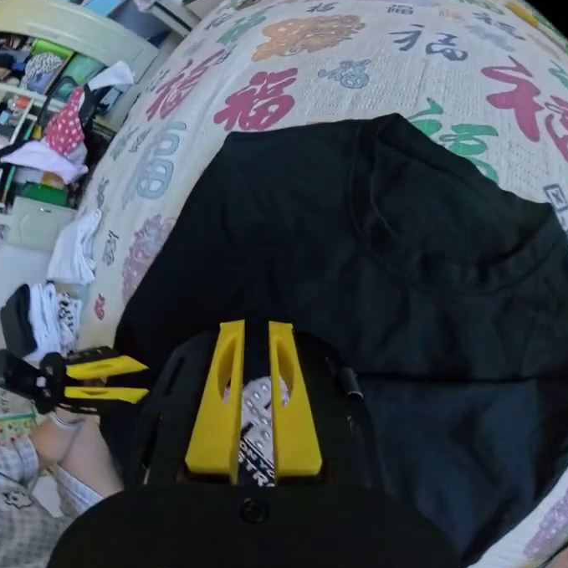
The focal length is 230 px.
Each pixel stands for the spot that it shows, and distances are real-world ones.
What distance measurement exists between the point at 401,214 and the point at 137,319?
313mm

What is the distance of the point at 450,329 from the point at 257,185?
0.668ft

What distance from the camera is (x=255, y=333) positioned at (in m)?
0.198

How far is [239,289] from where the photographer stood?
0.214m

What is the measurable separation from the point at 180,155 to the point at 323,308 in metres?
0.296

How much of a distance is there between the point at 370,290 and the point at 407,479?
14.7 cm

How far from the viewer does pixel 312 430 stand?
62 mm

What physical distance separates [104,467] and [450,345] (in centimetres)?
63.8

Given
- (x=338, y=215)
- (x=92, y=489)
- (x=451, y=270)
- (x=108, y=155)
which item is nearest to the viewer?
(x=451, y=270)

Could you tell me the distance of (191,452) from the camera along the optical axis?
0.167ft

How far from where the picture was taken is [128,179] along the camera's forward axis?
0.356 meters

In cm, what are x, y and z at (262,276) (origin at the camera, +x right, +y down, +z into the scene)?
(-1.9, -0.7, 20.5)

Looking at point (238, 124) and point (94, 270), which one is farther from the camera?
point (94, 270)

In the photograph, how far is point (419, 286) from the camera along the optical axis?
0.149 m

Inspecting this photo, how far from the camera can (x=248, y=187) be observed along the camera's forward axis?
227 millimetres

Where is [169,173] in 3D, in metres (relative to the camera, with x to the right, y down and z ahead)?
(-0.158, -0.166, 0.300)

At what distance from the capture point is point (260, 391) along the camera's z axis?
18.5 centimetres

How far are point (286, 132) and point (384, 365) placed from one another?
0.767ft

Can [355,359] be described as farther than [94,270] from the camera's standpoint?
No

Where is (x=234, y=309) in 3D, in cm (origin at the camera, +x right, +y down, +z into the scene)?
(-4.6, 2.3, 21.2)

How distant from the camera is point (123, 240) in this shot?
328mm

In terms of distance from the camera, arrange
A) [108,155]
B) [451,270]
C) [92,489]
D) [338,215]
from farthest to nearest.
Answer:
[108,155]
[92,489]
[338,215]
[451,270]

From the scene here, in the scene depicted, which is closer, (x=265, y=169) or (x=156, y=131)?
(x=265, y=169)
